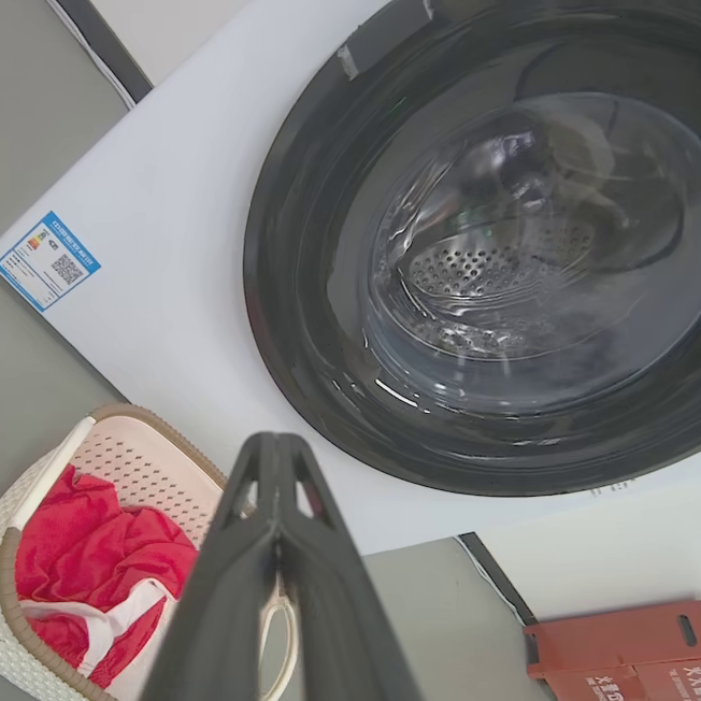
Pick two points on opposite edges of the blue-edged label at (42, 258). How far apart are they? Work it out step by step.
Physical span ≈ 6.6 cm
Edge pixels: (23, 238), (70, 289)
Apparent span = √((70 − 23)² + (289 − 238)²) = 69 px
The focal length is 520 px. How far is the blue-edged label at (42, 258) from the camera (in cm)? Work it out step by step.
Depth = focal length × physical span ÷ apparent span = 520 × 6.6 ÷ 69 = 49.7 cm
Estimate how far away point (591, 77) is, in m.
0.33
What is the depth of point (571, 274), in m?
0.47
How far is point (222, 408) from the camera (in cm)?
60.2
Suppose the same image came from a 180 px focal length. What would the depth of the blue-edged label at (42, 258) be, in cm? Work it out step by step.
Depth = focal length × physical span ÷ apparent span = 180 × 6.6 ÷ 69 = 17.2 cm
